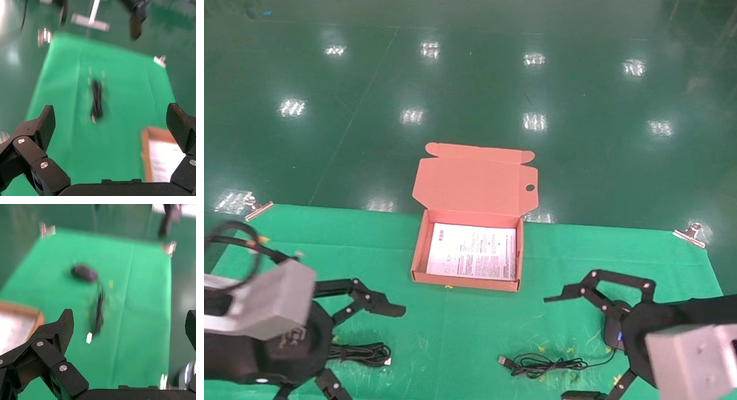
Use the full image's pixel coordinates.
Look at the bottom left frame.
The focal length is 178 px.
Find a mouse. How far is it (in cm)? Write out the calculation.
Location: (84, 272)
Opposite edges: (71, 268), (97, 277)
Size in pixels = √((97 − 71)² + (277 − 268)²) = 28 px
True size ≈ 10.0 cm
Distance = focal length × true size / size in pixels = 178 × 10.0 / 28 = 63.6 cm
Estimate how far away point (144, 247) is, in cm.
77.7
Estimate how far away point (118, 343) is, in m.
0.518
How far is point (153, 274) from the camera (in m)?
0.685
